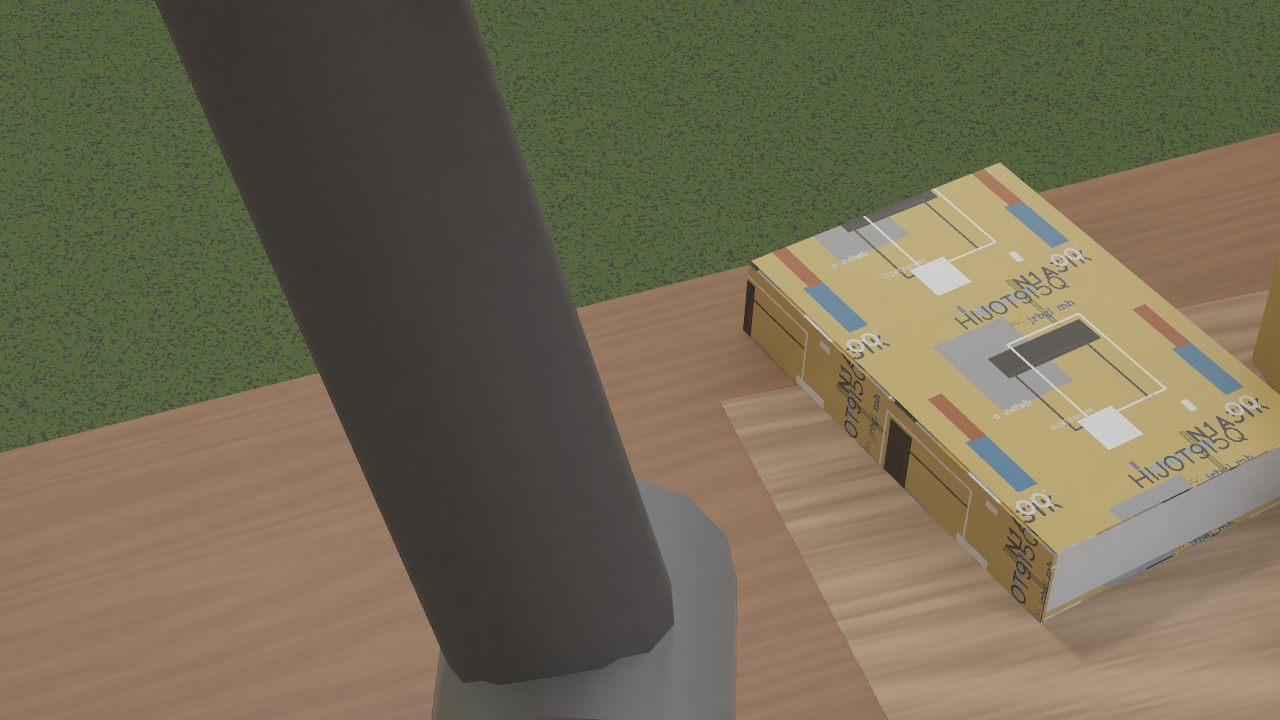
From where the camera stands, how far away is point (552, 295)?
2.109ft

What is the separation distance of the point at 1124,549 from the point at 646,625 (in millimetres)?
264

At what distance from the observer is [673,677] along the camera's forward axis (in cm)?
71.0

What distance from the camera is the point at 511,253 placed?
0.623 metres

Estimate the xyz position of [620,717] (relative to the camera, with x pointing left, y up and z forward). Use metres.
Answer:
(0.005, -0.096, 0.690)

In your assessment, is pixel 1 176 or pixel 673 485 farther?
pixel 1 176

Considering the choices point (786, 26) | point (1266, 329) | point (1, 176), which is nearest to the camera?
point (1266, 329)

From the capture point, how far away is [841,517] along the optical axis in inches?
36.95

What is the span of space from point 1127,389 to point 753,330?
150mm

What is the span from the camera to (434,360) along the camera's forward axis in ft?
2.051

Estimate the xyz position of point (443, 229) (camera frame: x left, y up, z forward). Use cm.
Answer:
(4.6, 3.1, 60.4)

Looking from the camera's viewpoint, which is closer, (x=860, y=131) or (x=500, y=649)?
(x=500, y=649)

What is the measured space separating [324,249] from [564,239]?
193.7 centimetres

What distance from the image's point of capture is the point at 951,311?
97.4 cm

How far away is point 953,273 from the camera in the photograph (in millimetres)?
991

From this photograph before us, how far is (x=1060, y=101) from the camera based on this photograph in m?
2.747

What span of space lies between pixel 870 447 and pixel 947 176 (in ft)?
5.608

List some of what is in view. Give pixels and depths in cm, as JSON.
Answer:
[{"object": "book", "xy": [1021, 386], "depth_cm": 94.4}]
